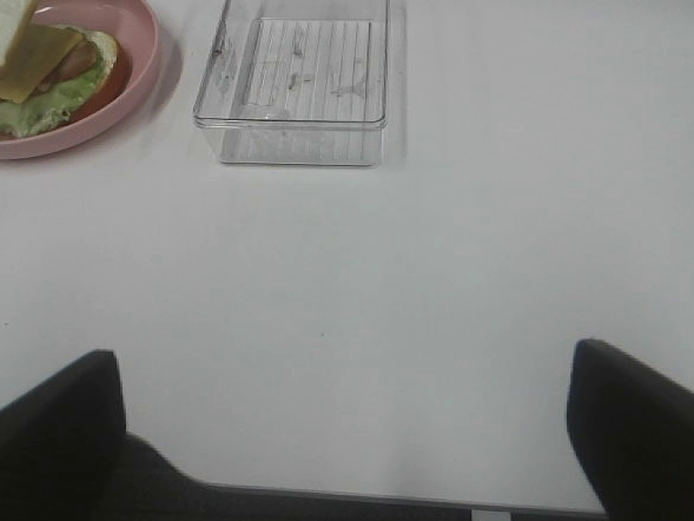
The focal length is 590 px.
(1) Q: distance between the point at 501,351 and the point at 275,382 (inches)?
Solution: approx 5.2 inches
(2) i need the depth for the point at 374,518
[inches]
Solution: 12.1 inches from the camera.
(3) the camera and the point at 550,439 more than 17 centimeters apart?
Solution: Yep
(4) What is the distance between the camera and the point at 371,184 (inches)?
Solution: Roughly 16.4 inches from the viewpoint.
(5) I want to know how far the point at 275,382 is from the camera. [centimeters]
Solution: It's roughly 34.3 centimeters from the lens.
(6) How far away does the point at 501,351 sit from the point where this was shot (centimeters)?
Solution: About 34.7 centimeters from the camera.
